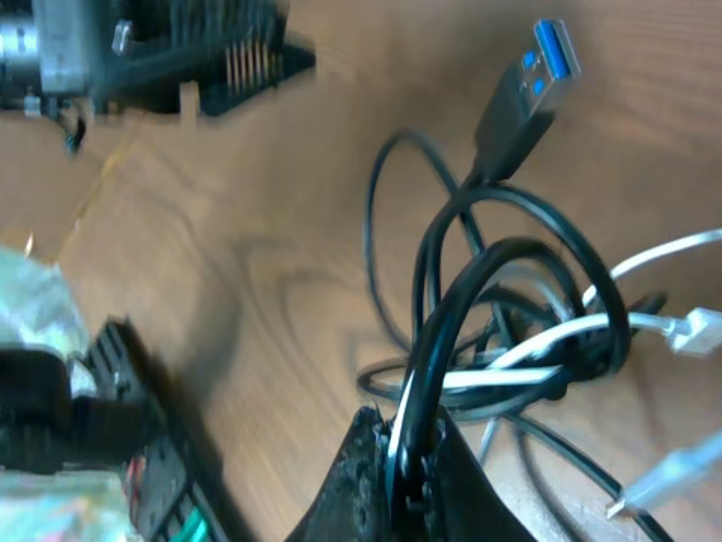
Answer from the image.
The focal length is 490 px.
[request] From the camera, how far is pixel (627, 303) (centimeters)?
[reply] 26.7 centimeters
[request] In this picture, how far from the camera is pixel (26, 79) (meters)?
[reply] 0.238 meters
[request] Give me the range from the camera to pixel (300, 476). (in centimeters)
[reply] 37.1 centimeters
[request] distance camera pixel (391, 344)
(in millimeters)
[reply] 362 millimeters
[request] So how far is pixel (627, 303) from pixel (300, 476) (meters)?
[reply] 0.261 meters
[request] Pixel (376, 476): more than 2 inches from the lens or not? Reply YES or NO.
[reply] YES
